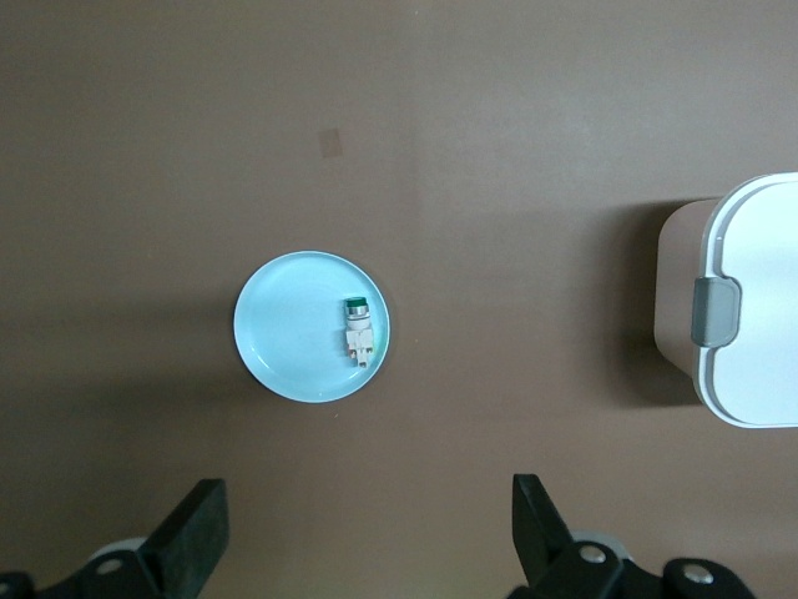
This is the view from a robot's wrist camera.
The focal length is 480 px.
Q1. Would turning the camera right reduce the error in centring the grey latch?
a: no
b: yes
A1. b: yes

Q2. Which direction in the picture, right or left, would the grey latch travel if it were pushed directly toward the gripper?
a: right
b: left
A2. b: left

